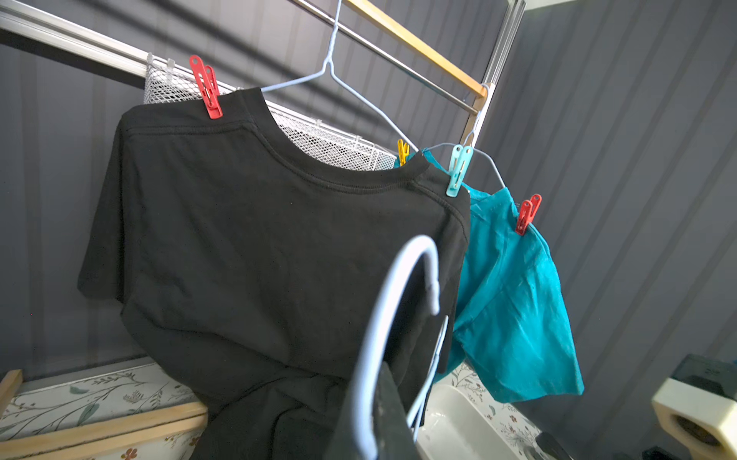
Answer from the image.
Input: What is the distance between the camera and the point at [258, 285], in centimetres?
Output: Depth: 32 cm.
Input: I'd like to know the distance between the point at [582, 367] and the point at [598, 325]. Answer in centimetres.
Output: My estimate is 10 cm.
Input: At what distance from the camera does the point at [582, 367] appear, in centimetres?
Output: I'd estimate 60 cm.
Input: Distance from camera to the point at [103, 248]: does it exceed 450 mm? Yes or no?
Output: No
